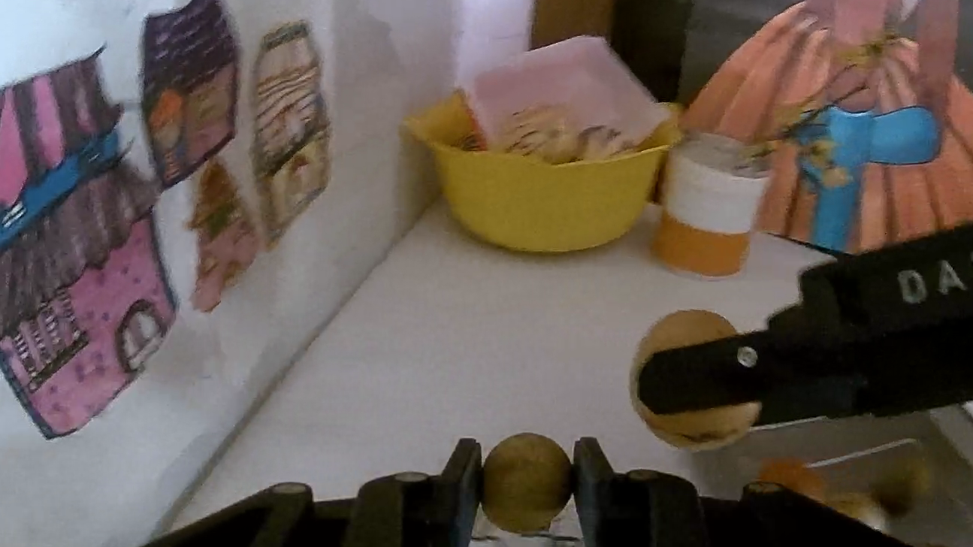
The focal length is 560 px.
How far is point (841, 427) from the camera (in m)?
0.29
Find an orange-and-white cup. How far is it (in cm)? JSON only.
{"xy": [715, 184], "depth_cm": 38.8}
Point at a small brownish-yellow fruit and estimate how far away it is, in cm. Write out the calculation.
Location: (527, 469)
Opposite edges: (527, 433), (527, 533)
Span in the image = 533 − 433 = 100 px
True span ≈ 2.6 cm
Distance = focal length × true span ÷ span in the image = 560 × 2.6 ÷ 100 = 14.6 cm
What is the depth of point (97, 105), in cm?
11.9
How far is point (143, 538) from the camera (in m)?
0.18
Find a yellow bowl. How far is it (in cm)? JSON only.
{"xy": [515, 201], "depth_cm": 38.1}
